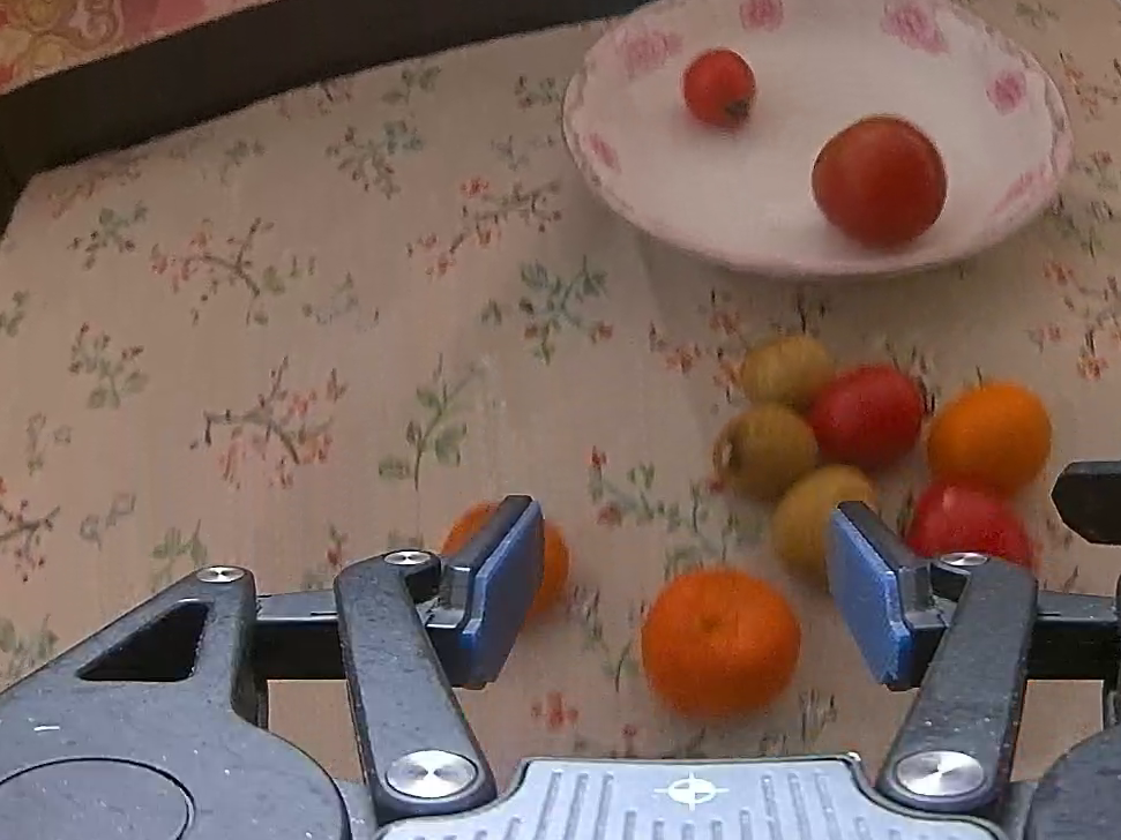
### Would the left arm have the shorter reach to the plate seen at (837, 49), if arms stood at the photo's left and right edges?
No

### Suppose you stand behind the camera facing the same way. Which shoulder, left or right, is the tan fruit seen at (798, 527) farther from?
Left

